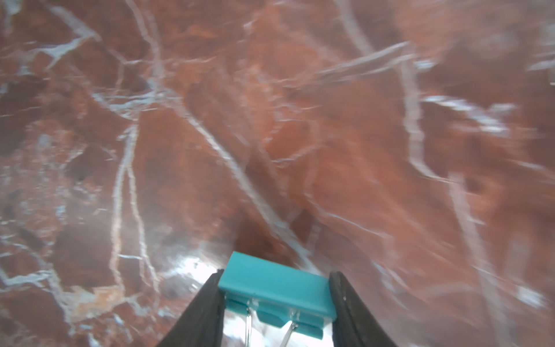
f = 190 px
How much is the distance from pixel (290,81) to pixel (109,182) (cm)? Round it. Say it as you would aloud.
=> Twelve centimetres
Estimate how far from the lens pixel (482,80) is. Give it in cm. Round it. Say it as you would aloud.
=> Twelve centimetres
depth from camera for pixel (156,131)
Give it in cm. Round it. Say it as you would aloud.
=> Eleven centimetres
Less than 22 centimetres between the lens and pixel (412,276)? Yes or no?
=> Yes
